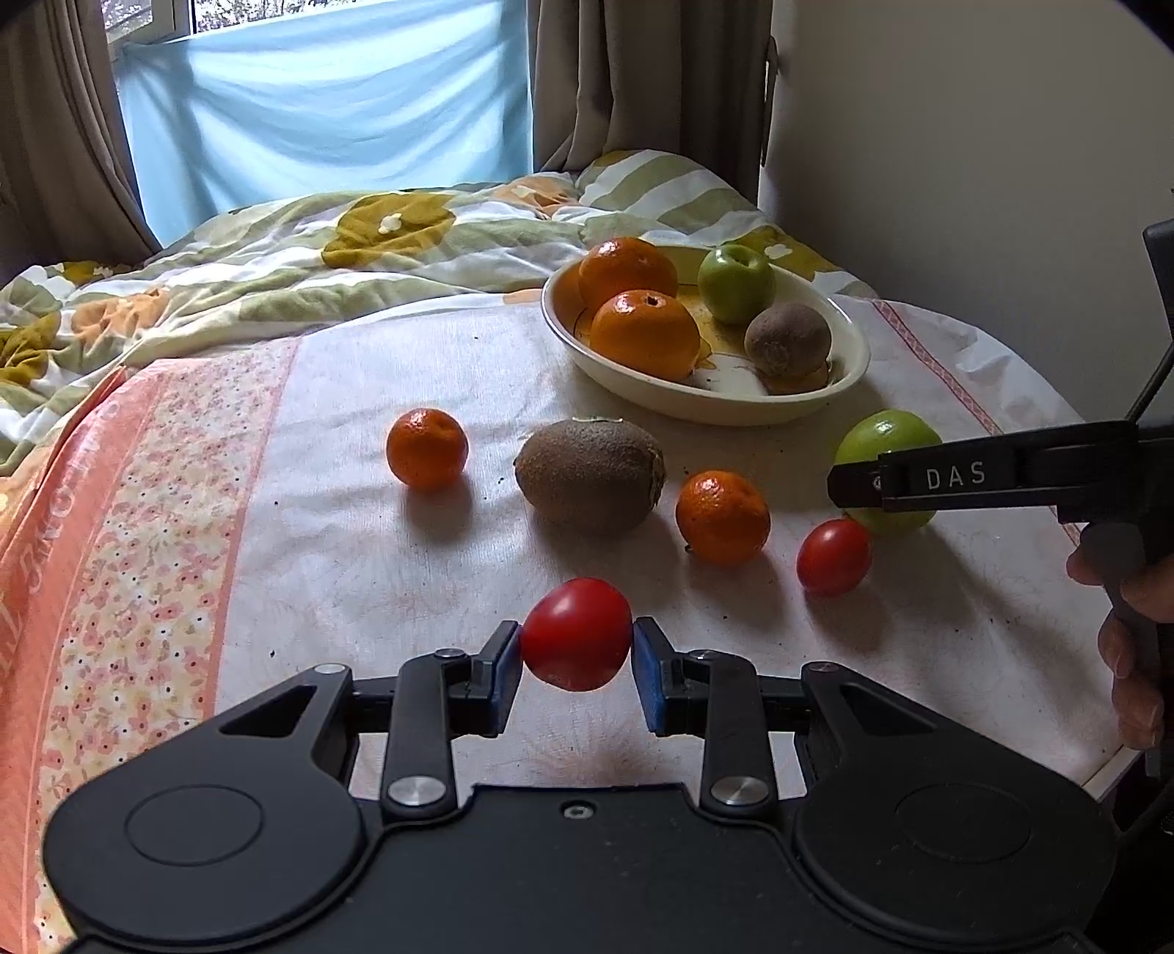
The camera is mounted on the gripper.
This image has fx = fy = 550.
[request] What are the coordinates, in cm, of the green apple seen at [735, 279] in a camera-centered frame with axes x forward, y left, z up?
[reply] 31.5, -9.9, 14.5
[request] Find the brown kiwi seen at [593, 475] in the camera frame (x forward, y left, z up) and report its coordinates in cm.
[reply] 20.9, -0.5, 1.3
